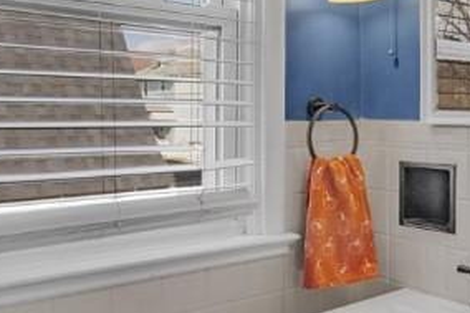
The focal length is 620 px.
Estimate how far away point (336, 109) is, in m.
1.629
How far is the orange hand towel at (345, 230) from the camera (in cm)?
156.9
